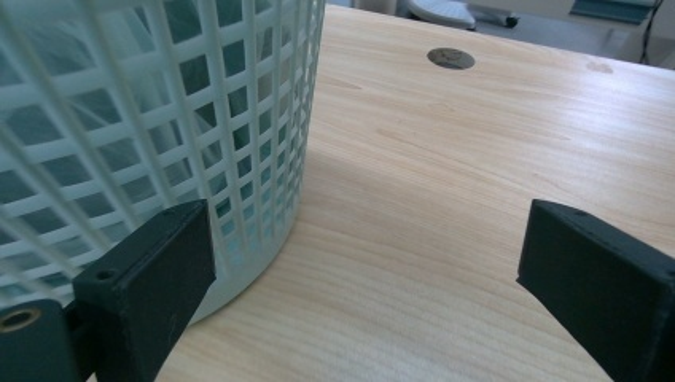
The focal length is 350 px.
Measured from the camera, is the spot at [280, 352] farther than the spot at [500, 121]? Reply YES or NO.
NO
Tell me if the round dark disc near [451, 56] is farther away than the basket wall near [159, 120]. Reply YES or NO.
YES
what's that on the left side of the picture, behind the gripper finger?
it's a pale plastic basket with a grid of holes in its side.
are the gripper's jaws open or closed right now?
the jaws are open, with a clear gap between them.
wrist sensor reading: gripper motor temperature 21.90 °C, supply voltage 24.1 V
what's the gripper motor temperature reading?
the gripper motor temperature is 21.90 °C.
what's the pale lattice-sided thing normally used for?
holding trash or other items
